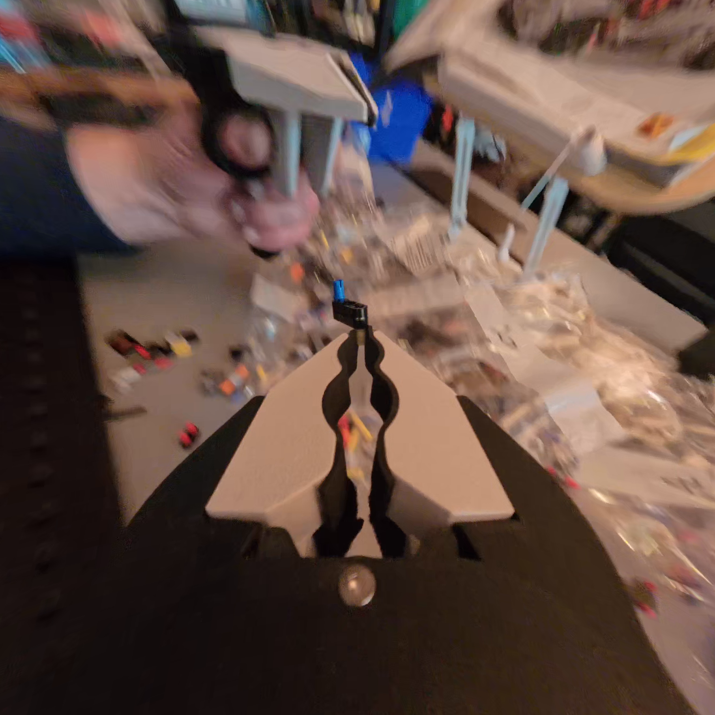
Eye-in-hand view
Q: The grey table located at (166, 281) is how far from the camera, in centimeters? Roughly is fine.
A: 32cm from the camera.
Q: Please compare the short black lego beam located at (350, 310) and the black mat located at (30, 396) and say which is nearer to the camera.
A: The short black lego beam is closest.
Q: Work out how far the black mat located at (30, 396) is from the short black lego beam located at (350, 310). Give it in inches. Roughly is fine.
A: Around 8in.
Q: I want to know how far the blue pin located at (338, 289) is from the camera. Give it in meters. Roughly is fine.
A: The depth is 0.16m.
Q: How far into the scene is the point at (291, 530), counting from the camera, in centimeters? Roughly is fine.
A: Looks like 7cm.
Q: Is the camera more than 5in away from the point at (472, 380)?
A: Yes.
